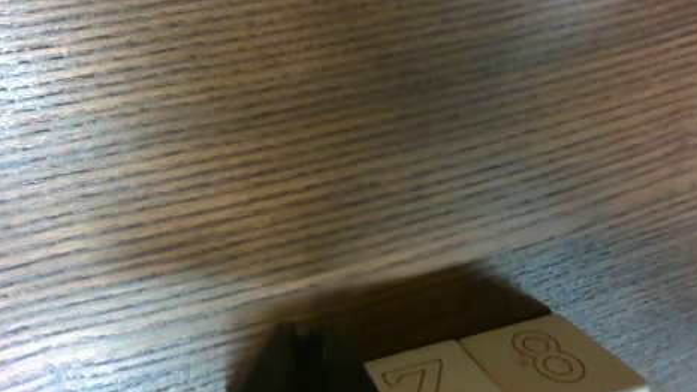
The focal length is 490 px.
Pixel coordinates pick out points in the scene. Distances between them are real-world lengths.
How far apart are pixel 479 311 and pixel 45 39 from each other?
0.382 ft

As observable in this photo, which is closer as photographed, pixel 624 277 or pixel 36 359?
pixel 36 359

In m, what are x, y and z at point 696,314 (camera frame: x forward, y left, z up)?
(0.155, -0.104, -0.036)

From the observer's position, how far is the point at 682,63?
0.126m

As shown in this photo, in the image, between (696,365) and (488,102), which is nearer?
(488,102)

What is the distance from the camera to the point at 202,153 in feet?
0.320

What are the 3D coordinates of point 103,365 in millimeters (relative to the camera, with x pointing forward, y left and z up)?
(104, 54, -38)

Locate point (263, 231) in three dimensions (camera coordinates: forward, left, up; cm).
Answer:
(10.6, 1.9, -0.8)

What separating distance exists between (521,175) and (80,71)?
100 millimetres

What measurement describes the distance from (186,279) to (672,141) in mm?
127

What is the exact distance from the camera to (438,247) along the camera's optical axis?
12.1cm

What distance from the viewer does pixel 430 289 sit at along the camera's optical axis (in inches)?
4.86

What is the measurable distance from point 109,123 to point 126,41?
1.6 cm

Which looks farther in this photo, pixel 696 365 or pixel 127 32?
pixel 696 365

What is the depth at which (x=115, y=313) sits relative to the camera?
0.334 ft

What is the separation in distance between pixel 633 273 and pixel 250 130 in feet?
0.374

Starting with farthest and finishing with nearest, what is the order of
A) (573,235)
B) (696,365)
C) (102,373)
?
(696,365)
(573,235)
(102,373)

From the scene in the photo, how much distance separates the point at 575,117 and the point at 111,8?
0.348 ft

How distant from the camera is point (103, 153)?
3.61 inches

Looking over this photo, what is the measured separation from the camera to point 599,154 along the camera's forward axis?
12.7cm

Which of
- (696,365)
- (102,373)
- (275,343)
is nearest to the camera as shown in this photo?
(275,343)

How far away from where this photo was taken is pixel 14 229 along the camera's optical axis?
9.1 centimetres

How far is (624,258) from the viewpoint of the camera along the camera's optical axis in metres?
0.139
